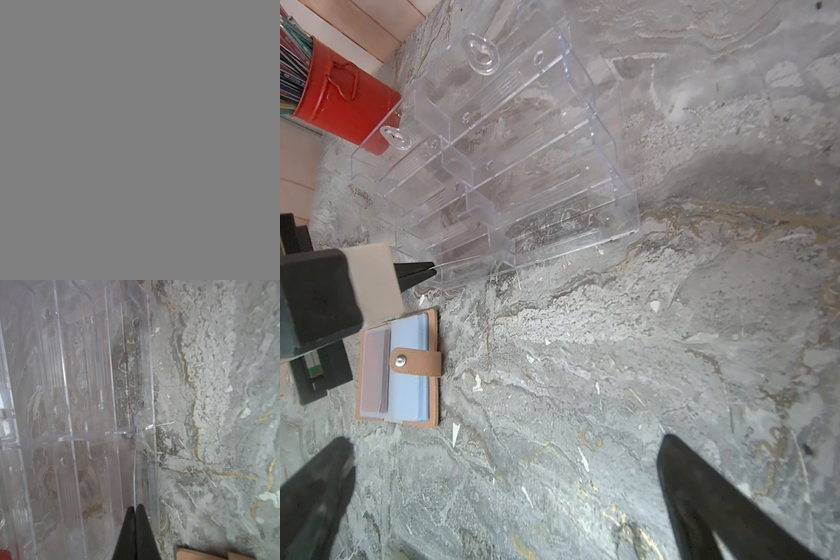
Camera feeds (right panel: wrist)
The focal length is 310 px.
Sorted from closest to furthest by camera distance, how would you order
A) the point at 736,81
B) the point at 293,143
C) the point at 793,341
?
the point at 793,341
the point at 736,81
the point at 293,143

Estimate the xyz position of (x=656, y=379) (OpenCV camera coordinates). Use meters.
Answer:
(0.052, 0.052, 0.189)

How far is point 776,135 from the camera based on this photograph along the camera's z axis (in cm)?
17.6

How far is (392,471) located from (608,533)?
0.244m

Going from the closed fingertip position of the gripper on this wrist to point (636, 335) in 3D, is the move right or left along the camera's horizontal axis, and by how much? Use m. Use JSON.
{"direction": "right", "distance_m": 0.059}

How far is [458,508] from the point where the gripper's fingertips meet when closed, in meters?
0.220

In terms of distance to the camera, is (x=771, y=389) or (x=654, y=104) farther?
(x=654, y=104)

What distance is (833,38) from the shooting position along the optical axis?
6.69 inches

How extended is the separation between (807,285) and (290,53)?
48.6 cm

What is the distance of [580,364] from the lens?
0.215 meters

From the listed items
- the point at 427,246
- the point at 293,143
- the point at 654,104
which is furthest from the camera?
the point at 293,143

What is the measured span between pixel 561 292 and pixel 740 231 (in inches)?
4.33

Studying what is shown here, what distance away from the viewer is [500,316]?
0.261 metres

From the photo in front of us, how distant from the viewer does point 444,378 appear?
288mm

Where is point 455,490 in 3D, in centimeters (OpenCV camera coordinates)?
(-9.2, 16.9, 26.0)

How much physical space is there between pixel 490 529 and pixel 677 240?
0.235 metres

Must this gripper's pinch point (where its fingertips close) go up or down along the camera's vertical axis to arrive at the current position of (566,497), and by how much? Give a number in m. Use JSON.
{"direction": "down", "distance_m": 0.081}

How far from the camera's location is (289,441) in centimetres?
49.6

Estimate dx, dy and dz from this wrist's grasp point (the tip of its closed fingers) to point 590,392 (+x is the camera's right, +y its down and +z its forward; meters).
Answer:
(0.034, 0.018, 0.114)

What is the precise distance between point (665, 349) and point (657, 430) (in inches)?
1.64

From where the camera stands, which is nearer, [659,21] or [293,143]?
[659,21]

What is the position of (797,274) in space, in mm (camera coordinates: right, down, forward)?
(106, -3, 164)

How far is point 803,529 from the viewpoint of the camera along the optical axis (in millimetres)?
152

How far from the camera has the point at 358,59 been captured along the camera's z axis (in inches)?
19.13

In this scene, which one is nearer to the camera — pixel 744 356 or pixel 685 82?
pixel 744 356

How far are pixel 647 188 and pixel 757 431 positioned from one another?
0.132 m

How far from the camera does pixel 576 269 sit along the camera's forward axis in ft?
0.744
